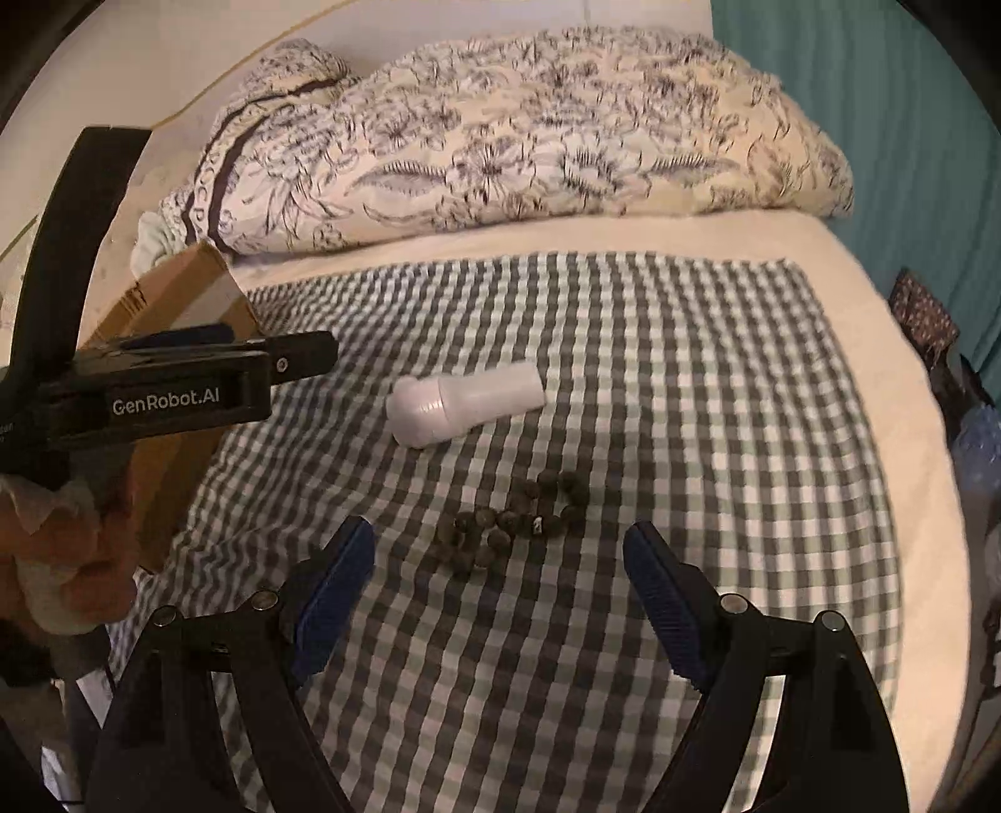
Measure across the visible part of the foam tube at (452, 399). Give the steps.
Actual size ≈ 10.0 cm
Endpoints: (388, 419), (538, 374)
Size in the image = √((538 − 388)² + (419 − 374)²) = 157 px
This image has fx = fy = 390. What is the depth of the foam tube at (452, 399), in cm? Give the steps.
Distance from the camera = focal length × actual size ÷ size in the image = 390 × 10.0 ÷ 157 = 24.8 cm
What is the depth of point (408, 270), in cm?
39.7
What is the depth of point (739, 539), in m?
0.172
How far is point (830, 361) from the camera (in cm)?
20.5
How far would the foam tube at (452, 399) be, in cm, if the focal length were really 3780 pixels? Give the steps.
Distance from the camera = focal length × actual size ÷ size in the image = 3780 × 10.0 ÷ 157 = 240.8 cm
